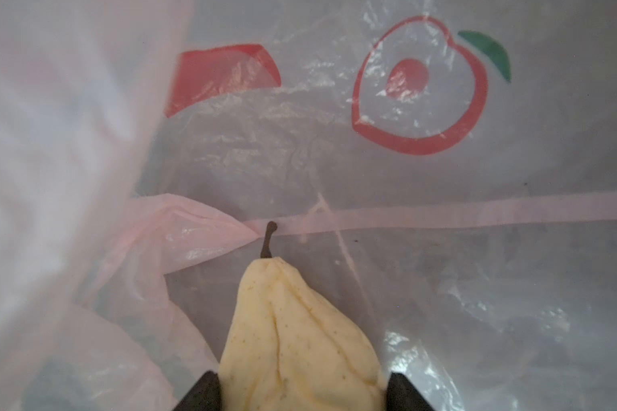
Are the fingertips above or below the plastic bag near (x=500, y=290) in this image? below
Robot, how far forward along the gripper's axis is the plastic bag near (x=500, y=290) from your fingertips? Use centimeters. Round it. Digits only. 3
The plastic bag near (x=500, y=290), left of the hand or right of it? right
